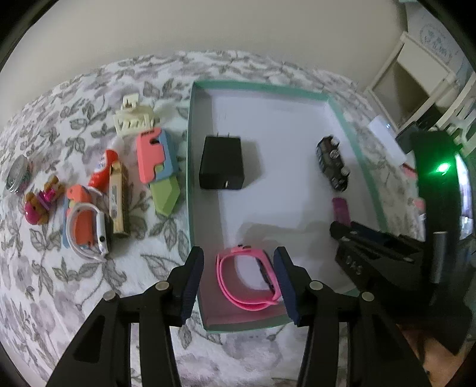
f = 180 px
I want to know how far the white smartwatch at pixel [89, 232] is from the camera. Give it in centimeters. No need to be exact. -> 14 cm
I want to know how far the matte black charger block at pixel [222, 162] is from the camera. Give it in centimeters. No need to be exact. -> 17 cm
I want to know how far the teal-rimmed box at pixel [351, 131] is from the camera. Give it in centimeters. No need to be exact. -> 22 cm
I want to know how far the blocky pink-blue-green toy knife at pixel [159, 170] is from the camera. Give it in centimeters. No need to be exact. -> 17 cm
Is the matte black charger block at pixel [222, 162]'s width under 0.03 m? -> No
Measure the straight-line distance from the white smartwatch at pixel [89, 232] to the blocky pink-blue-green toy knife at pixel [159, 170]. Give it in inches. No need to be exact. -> 4 in
